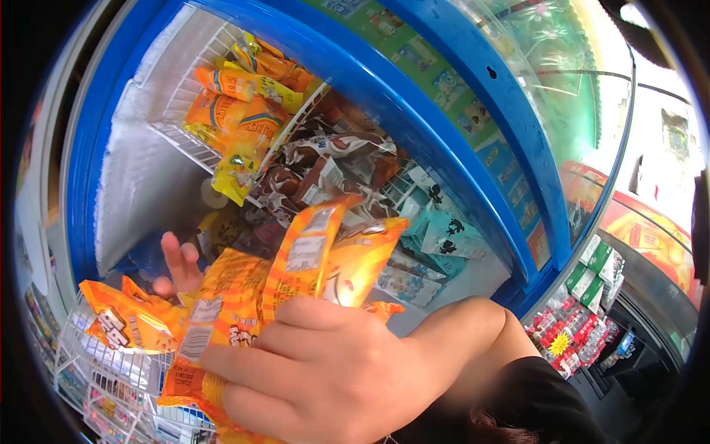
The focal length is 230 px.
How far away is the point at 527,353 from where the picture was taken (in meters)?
0.185

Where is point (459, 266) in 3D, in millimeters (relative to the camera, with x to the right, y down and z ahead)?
(200, 81, 432)

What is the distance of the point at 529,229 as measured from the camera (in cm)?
23.7

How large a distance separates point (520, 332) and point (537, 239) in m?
0.135

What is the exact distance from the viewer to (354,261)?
5.92 inches

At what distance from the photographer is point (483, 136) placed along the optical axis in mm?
175

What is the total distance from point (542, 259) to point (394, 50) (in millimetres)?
362

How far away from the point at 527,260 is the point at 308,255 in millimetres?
306

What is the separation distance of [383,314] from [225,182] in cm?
28.3

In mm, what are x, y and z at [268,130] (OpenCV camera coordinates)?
(-145, -150, 308)

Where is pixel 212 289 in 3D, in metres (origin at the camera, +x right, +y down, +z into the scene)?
(-0.127, 0.053, 0.157)

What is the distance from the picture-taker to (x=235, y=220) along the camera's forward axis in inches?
25.76

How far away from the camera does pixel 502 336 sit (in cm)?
20.5

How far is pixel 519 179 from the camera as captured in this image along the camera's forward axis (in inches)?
7.92

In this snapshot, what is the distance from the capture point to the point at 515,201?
0.213 metres

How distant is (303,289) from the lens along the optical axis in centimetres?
14.0
